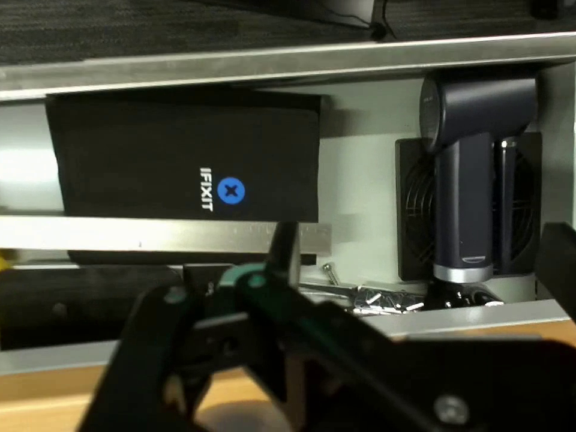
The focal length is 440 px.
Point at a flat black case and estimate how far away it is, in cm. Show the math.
Pixel: (135, 162)
Edges: (55, 150), (317, 156)
Size in pixels = √((317 - 55)² + (156 - 150)²) = 262 px
True size ≈ 19.4 cm
Depth = focal length × true size / size in pixels = 440 × 19.4 / 262 = 32.6 cm
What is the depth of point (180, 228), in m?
0.34
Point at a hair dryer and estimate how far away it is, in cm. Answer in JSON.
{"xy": [464, 197], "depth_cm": 34.1}
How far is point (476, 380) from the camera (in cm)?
8.1
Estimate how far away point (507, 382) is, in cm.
8.3
